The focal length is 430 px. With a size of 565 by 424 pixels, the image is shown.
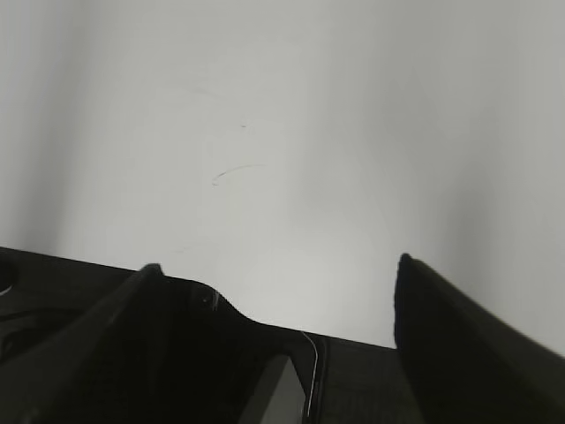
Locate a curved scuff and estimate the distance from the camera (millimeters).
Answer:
(221, 175), 384 millimeters

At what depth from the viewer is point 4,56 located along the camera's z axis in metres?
0.419

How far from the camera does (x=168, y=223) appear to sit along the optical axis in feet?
1.268

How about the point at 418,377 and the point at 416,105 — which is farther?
the point at 416,105

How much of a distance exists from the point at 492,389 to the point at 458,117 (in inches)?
12.73

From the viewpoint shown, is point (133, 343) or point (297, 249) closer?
point (133, 343)

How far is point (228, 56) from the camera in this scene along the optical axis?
15.42 inches

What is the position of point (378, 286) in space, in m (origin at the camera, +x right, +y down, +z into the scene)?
(0.078, 0.075, 0.360)

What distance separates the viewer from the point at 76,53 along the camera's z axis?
0.410 metres

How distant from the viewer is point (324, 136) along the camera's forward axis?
1.233 ft

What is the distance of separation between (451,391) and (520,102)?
334 mm

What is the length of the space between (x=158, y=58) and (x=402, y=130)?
0.750ft

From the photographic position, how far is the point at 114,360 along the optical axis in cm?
8.2

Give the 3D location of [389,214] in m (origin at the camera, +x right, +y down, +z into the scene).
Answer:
(0.088, 0.015, 0.364)

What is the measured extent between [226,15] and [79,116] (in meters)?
0.165

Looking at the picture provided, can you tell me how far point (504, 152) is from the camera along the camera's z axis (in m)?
0.356

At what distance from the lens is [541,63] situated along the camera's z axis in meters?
0.358
